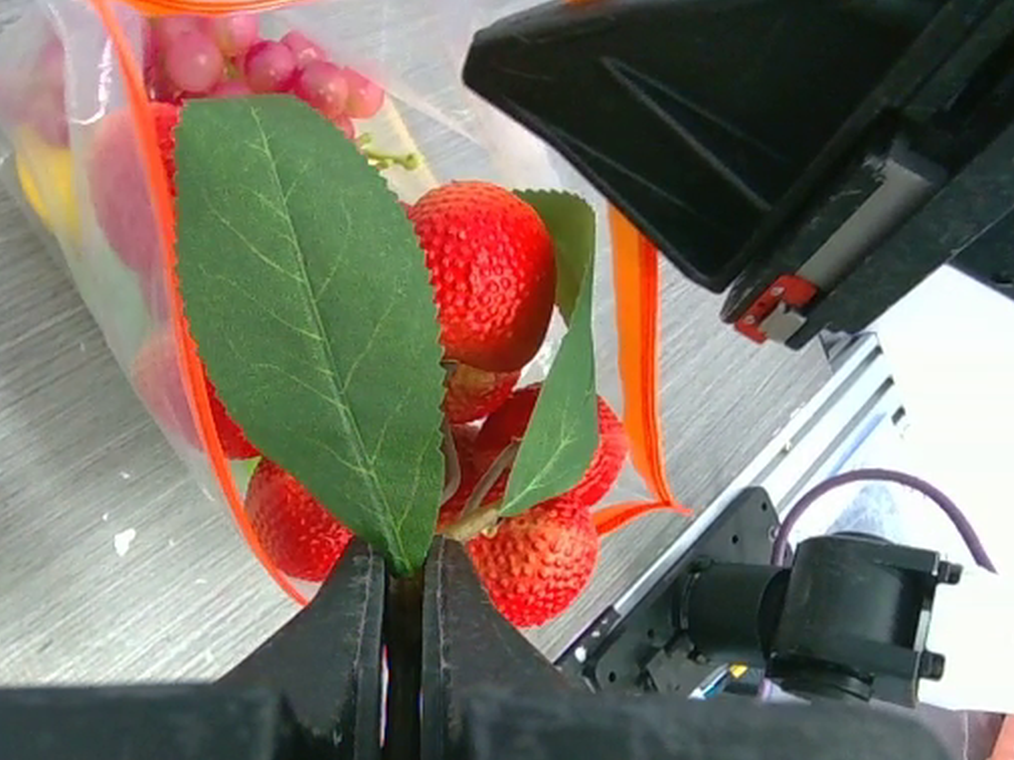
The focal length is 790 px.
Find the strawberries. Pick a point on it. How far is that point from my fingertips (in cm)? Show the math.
Where the fingertips would meet: at (397, 553), depth ≈ 14.9 cm
Strawberries: at (483, 270), depth ≈ 15.3 cm
Forward = object depth − fingertip depth = 15.3 − 14.9 = 0.4 cm
Right of the fingertips ≈ 1.7 cm
Down from the fingertips ≈ -5.4 cm
Distance = √(forward² + right² + down²) = √(0.4² + 1.7² + (-5.4)²) = 5.7 cm
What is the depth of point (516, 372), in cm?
16.9
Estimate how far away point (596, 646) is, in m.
0.465
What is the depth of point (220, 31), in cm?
27.4
